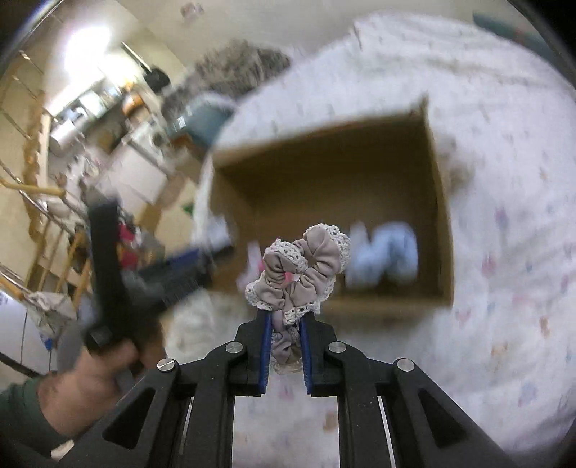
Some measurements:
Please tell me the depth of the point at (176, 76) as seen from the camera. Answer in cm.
218.5 cm

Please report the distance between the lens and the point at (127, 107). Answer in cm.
192.3 cm

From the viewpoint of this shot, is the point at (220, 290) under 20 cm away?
no

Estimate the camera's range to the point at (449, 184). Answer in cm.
24.8 cm

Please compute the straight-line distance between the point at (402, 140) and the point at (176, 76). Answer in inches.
140.3 in

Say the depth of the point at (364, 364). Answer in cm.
7.0 cm

